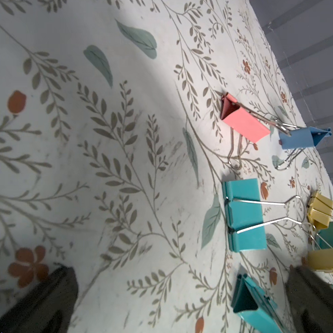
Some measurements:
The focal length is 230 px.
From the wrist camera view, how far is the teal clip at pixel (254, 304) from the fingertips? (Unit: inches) 4.1 in away.
